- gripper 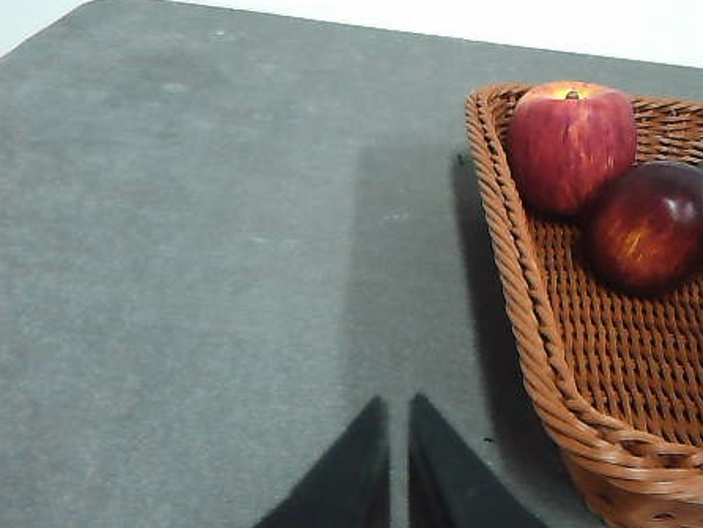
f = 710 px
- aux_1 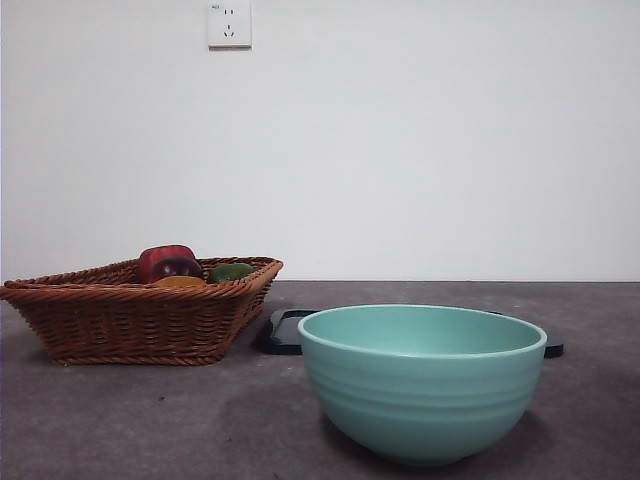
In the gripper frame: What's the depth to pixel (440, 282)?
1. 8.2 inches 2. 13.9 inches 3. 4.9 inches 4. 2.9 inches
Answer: 2
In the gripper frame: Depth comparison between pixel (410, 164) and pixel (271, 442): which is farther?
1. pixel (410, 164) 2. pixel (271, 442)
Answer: 1
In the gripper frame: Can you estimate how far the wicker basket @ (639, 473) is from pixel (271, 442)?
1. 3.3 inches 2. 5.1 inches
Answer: 2
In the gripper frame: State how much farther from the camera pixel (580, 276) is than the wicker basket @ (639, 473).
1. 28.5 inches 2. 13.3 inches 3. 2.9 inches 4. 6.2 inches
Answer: 4
